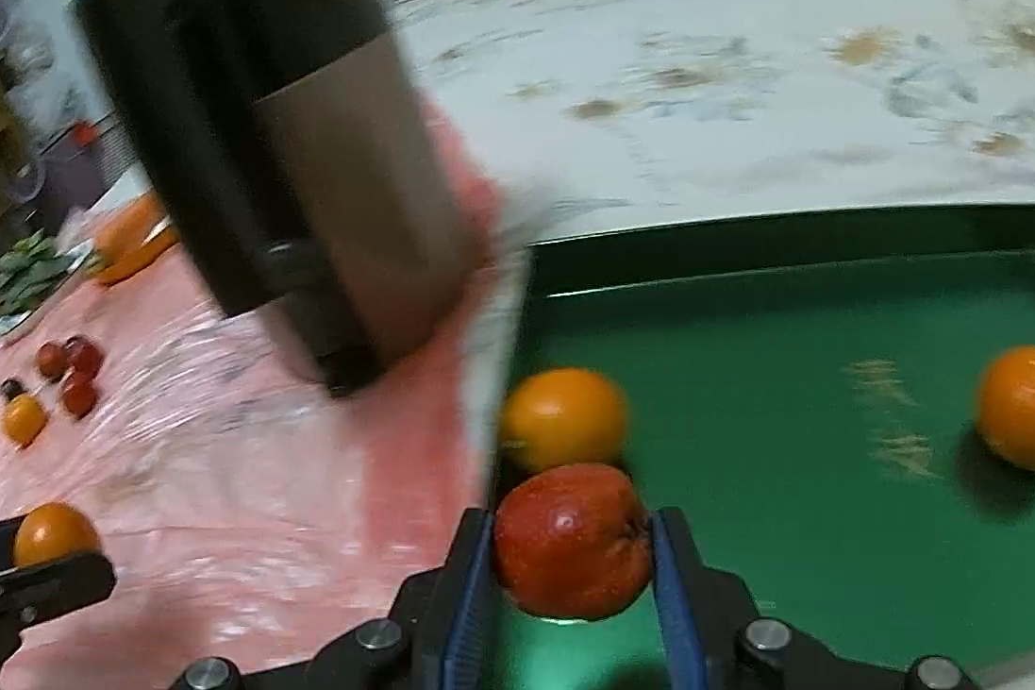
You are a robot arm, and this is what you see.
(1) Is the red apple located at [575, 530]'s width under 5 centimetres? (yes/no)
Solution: Yes.
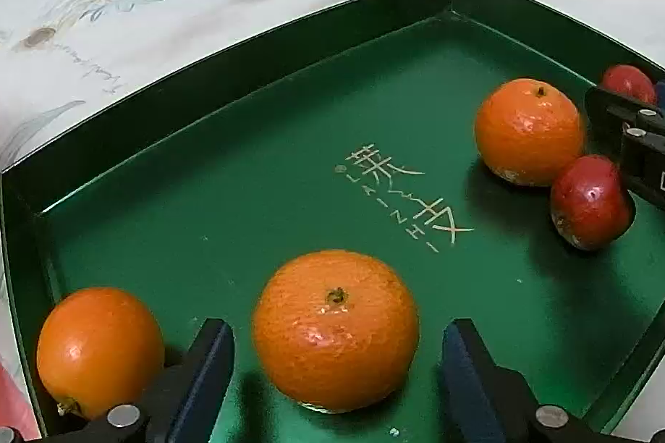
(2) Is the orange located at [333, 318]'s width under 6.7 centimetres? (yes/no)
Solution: Yes.
